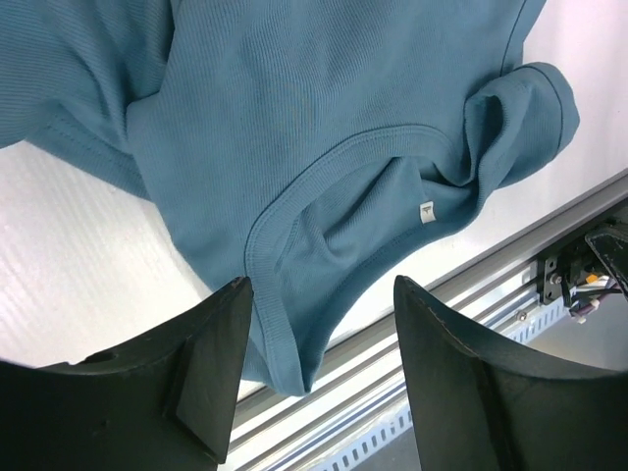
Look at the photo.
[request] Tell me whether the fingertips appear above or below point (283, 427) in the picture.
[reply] The fingertips appear above point (283, 427) in the picture.
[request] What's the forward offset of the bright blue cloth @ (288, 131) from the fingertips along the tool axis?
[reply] Looks like 3.3 in.
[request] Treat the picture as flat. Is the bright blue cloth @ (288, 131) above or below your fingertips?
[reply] The bright blue cloth @ (288, 131) appears above the fingertips in the picture.
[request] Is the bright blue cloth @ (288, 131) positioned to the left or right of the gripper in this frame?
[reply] Left.
